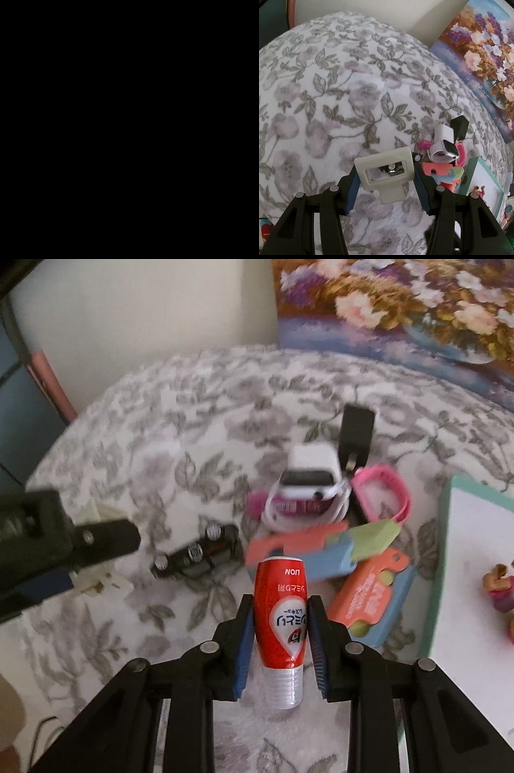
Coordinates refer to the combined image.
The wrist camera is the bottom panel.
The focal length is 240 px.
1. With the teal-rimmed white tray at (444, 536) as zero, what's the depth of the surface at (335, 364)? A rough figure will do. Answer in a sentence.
Seen from the camera, the surface at (335, 364) lies further off than the teal-rimmed white tray at (444, 536) by about 0.20 m.
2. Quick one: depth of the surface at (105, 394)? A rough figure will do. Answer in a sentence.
The distance between the lens and the surface at (105, 394) is 0.53 m.
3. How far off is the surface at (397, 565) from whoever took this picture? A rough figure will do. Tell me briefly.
The surface at (397, 565) sits 0.14 m from the camera.
